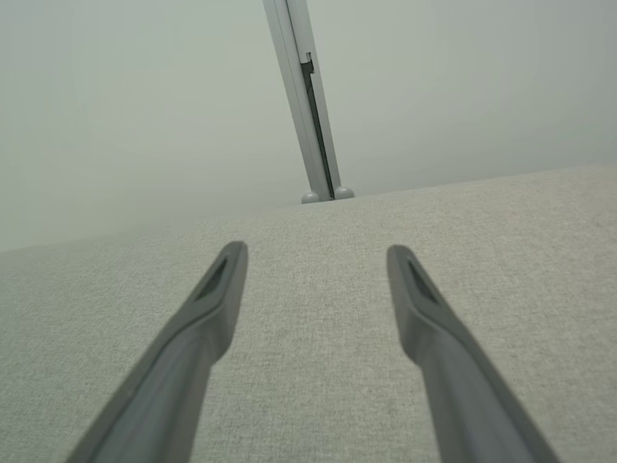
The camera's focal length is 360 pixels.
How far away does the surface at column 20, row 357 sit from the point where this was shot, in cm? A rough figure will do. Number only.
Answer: 30
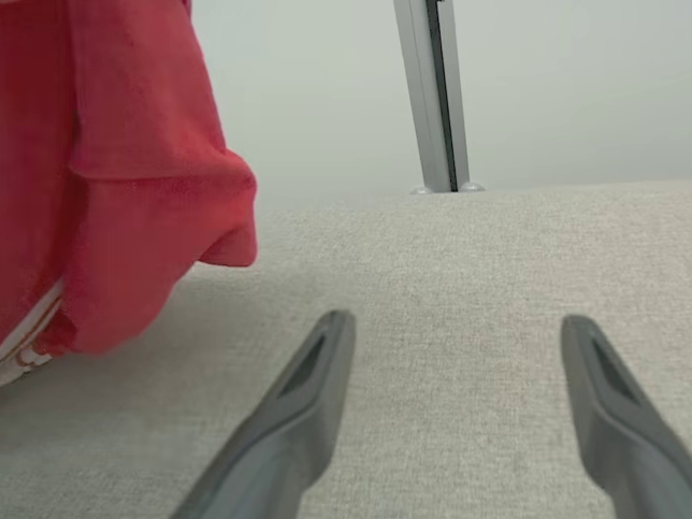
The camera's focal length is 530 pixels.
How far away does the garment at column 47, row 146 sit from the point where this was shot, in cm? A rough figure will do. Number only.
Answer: 22
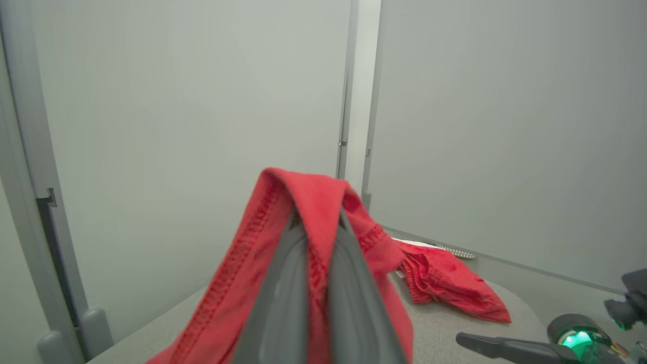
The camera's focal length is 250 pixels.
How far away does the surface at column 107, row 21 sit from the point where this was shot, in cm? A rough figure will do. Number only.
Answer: 41
